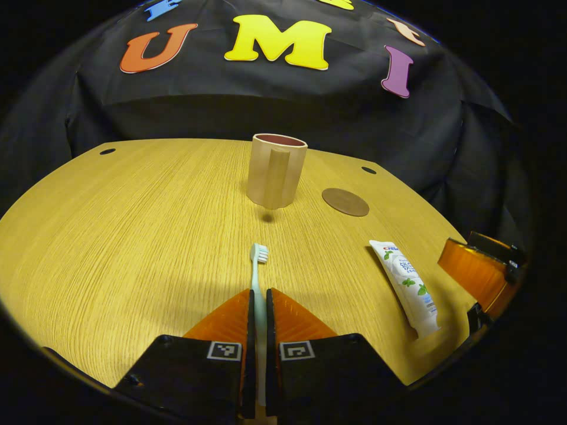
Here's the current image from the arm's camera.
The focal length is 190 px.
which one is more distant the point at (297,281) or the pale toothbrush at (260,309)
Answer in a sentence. Of the pair the point at (297,281) and the pale toothbrush at (260,309), the one farther out is the point at (297,281).
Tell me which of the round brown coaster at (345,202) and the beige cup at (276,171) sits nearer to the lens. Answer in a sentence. In the depth comparison of the round brown coaster at (345,202) and the beige cup at (276,171), the closer one is the beige cup.
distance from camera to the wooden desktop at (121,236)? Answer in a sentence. The camera's distance to the wooden desktop at (121,236) comes out to 15.1 cm.
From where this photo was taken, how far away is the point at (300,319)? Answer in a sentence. Along the camera's viewing axis, the point at (300,319) is 10.0 cm out.
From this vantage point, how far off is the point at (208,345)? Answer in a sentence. Looking through the camera, the point at (208,345) is about 6.0 cm away.
